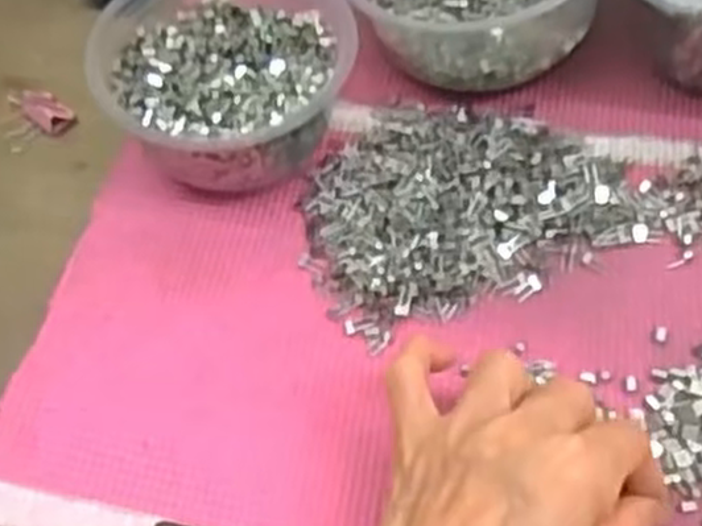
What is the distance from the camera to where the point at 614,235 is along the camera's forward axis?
0.435 metres

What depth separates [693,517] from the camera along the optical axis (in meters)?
0.365

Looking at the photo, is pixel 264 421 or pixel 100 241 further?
pixel 100 241

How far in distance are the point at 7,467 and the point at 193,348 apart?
0.284 ft

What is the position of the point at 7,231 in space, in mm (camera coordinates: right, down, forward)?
(-162, -15, 470)

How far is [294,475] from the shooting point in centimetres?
38.7

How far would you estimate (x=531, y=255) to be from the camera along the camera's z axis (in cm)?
43.3

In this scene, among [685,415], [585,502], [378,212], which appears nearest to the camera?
[585,502]

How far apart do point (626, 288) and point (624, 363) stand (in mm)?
36

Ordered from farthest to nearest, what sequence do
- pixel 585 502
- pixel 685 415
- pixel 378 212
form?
1. pixel 378 212
2. pixel 685 415
3. pixel 585 502

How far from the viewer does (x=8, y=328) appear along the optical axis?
435 millimetres

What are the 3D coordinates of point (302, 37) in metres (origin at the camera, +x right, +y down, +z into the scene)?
(-0.022, -0.105, 0.466)

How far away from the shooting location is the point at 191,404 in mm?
406

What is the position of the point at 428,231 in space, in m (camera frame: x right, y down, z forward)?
(0.034, -0.014, 0.435)

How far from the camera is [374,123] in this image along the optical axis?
0.479 m

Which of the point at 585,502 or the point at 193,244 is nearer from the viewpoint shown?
the point at 585,502

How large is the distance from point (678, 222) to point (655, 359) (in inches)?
2.72

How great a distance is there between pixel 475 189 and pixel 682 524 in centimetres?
16.4

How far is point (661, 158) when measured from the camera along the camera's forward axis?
458 mm

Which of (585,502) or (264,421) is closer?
(585,502)

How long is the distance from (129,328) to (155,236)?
0.156 feet

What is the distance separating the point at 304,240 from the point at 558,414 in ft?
0.523

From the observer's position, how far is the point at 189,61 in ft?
1.522
